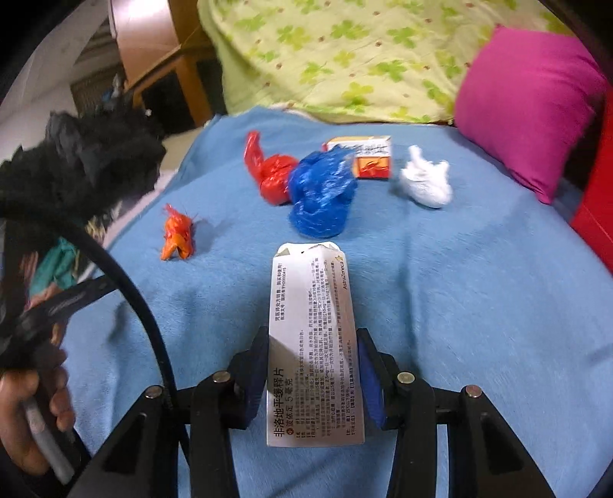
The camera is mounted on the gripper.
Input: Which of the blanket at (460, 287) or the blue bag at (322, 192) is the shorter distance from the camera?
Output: The blanket
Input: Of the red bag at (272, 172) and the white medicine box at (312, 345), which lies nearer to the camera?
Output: The white medicine box
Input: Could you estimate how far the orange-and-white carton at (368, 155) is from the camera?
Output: 25 cm
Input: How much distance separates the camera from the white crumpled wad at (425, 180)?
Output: 19 cm
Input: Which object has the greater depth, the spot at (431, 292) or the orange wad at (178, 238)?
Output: The orange wad at (178, 238)
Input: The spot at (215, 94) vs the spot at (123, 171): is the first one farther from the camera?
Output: Yes
